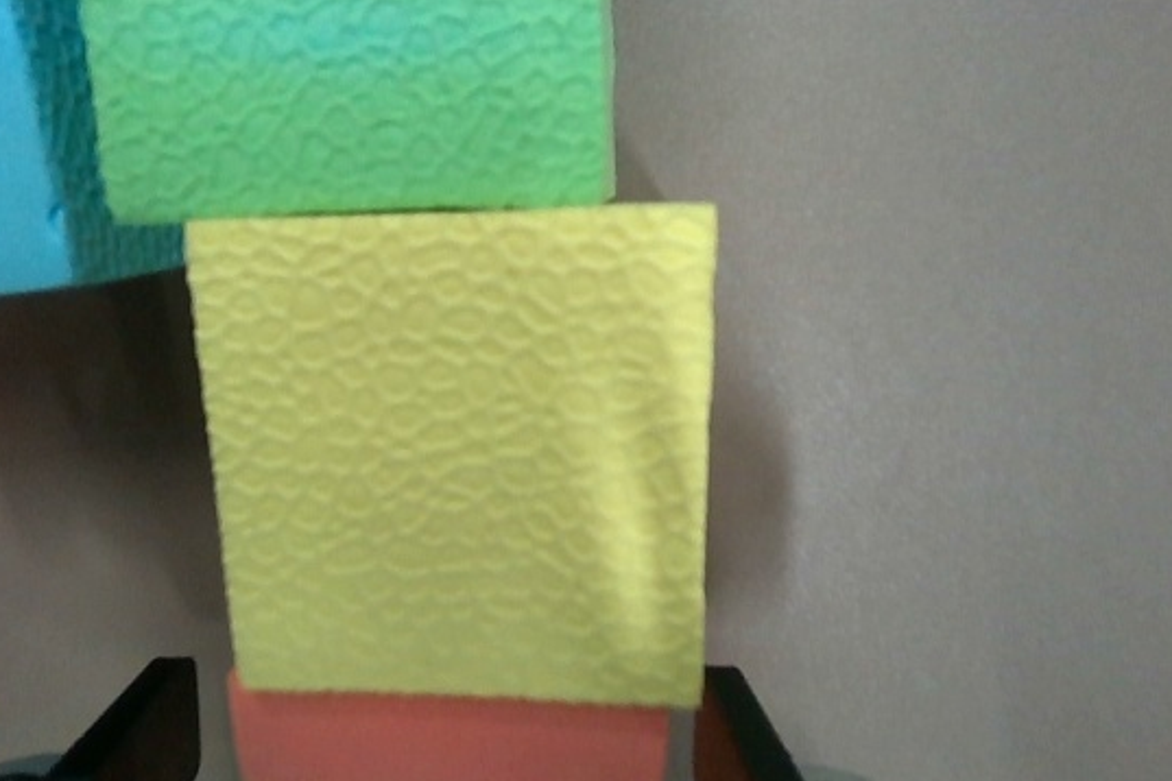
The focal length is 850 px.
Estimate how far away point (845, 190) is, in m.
0.144
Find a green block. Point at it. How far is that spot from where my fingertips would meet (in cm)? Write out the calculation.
Where the fingertips would meet: pixel (449, 708), depth ≈ 16.4 cm
Green block: pixel (337, 31), depth ≈ 9.1 cm
Ahead = object depth − fingertip depth = 9.1 − 16.4 = -7.3 cm
Right of the fingertips ≈ -0.7 cm
Down from the fingertips ≈ -10.1 cm
Straight-line distance = √(ahead² + right² + down²) = √((-7.3)² + (-0.7)² + (-10.1)²) = 12.5 cm
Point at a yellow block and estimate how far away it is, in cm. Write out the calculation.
Pixel: (459, 400)
Edge pixels: (212, 455), (706, 455)
Size in pixels = 706 − 212 = 494 px
Physical size ≈ 5.8 cm
Depth = focal length × physical size / size in pixels = 850 × 5.8 / 494 = 10.0 cm
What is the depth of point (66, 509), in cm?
17.5
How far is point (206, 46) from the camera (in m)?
0.093
